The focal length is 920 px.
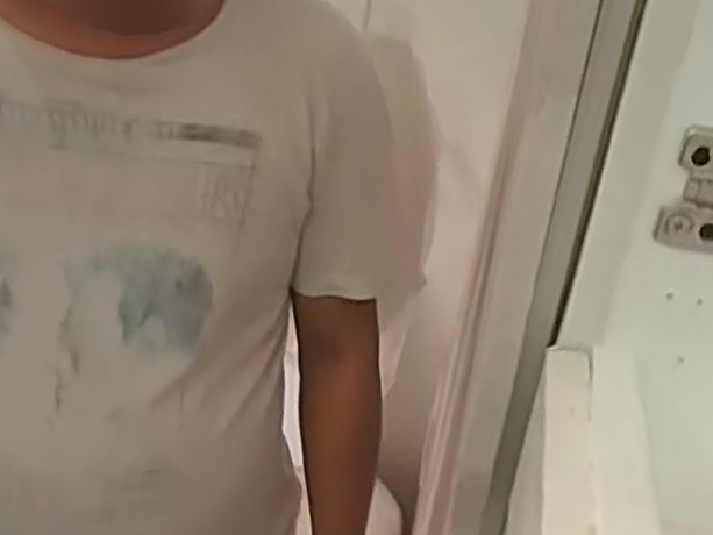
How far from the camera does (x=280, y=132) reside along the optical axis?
709 mm

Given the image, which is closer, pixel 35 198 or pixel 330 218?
pixel 35 198

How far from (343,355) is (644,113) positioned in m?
0.464

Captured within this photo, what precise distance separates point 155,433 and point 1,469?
0.116 metres

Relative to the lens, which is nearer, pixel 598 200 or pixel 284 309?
pixel 598 200

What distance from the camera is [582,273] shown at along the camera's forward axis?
0.452m

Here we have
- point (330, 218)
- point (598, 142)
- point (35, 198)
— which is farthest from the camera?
point (330, 218)

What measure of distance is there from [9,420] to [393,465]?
3.592 ft

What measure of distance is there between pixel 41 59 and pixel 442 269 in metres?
0.835

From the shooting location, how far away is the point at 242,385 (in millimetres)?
763

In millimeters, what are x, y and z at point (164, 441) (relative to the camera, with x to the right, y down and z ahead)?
(-150, 136, 711)

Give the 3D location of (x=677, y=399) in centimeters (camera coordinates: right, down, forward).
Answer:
(15.8, 6.5, 44.7)

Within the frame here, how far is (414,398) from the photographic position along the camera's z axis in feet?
5.272

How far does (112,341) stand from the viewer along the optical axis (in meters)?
0.700

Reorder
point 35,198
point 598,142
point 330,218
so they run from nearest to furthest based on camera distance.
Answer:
point 598,142
point 35,198
point 330,218

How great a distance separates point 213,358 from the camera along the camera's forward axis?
29.08 inches

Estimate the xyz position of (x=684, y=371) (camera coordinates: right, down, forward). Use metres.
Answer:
(0.159, 0.051, 0.441)

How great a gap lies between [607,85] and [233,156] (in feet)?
1.139

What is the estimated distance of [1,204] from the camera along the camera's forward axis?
680mm

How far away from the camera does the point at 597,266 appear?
0.445m

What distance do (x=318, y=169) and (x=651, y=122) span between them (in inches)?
14.29

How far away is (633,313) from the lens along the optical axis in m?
0.440

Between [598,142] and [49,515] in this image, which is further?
[49,515]
